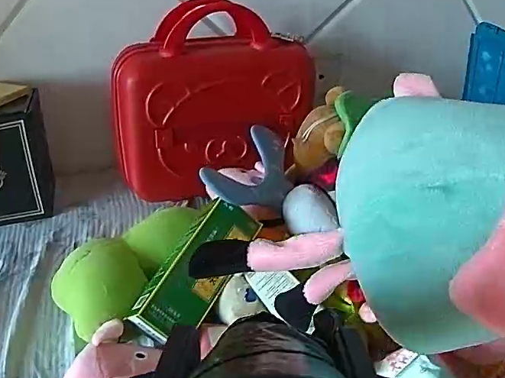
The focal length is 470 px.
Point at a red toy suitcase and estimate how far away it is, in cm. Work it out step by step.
Position in the image: (213, 104)
Edge pixels: (115, 154), (282, 37)
Apparent size = √((282 - 115)² + (154 - 37)²) = 204 px
True size ≈ 29.1 cm
Depth = focal length × true size / apparent size = 470 × 29.1 / 204 = 67.0 cm
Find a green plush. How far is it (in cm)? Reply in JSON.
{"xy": [110, 268], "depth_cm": 44.3}
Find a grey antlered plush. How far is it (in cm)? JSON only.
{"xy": [275, 192], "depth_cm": 50.1}
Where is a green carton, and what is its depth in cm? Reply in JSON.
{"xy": [170, 292], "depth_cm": 41.6}
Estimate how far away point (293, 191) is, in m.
0.503
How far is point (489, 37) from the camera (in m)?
0.599
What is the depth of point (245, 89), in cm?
62.3
